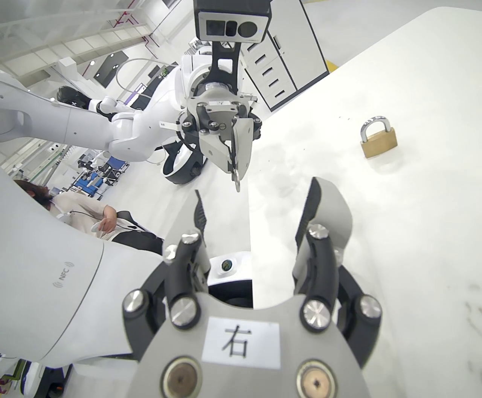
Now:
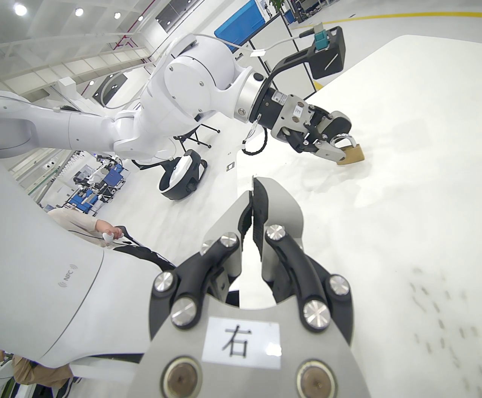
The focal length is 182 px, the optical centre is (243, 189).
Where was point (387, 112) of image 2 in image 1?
[429, 92]
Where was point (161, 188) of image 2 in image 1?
[165, 172]
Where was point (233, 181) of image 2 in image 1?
hidden
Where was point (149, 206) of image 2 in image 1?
[154, 190]
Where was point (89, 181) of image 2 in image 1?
[92, 165]
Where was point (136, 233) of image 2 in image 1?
[140, 217]
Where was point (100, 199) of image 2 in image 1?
[105, 182]
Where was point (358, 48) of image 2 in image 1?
[374, 25]
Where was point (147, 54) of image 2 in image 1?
[148, 32]
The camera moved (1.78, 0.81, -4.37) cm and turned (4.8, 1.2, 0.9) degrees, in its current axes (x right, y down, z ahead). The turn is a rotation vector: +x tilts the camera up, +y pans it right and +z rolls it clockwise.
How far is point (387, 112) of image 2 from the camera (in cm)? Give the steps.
Match in image 1: (429, 92)
Lens distortion: too large to triangulate
Estimated depth ~ 32.6 cm
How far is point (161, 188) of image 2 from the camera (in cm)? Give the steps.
Match in image 1: (165, 172)
Lens distortion: small
Corrected for the turn = (165, 172) rotated by (-4.8, -1.2, -0.9) degrees = (161, 188)
Disparity in x = 161 - 161 = 0 px, too small to triangulate
Estimated depth ~ 262.3 cm
